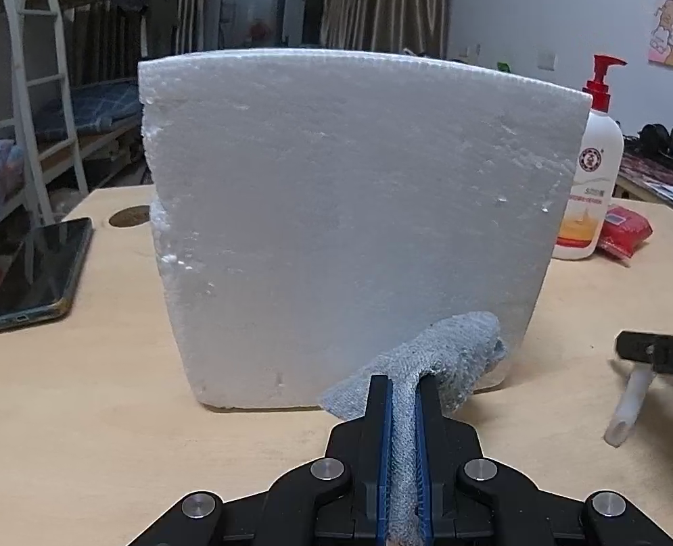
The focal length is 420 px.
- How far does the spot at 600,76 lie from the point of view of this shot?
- 0.278 m.
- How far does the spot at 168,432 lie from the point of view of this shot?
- 0.182 m.
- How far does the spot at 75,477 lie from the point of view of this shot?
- 0.150 m.
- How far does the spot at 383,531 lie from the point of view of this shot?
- 0.060 m.
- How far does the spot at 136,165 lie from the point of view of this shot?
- 3.013 m.
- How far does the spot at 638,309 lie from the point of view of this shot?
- 0.285 m.
